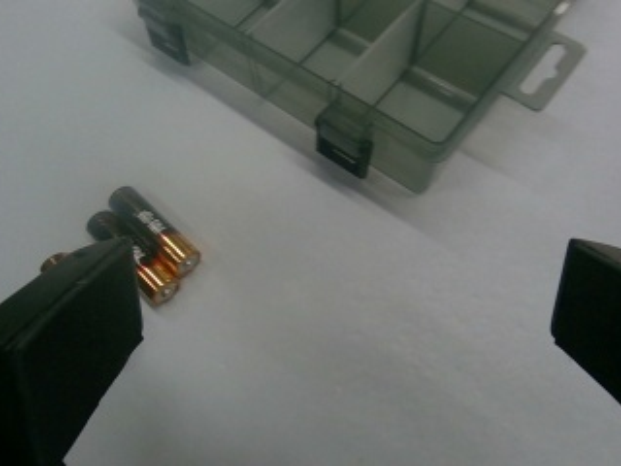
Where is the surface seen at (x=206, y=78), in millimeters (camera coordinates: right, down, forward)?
(-57, -84, 229)

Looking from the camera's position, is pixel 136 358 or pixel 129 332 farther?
pixel 136 358

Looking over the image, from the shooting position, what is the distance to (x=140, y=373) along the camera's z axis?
0.554 ft

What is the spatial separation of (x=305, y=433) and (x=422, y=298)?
7.0 cm

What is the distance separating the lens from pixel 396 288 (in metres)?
0.18

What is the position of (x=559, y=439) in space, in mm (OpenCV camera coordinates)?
(89, 74, 152)

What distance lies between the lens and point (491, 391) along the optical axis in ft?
0.52

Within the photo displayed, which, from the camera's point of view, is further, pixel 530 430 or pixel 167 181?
pixel 167 181

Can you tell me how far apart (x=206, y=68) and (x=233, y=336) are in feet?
0.48

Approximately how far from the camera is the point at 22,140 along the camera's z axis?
0.22 m

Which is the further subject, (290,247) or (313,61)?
(313,61)

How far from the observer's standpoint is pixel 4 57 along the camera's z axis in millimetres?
245

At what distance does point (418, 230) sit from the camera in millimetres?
187

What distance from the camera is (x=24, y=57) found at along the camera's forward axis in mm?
244

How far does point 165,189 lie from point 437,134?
0.13 meters

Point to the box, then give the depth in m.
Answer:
(379, 66), 0.188 m

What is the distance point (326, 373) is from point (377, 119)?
0.330ft

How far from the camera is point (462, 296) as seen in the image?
17.4cm
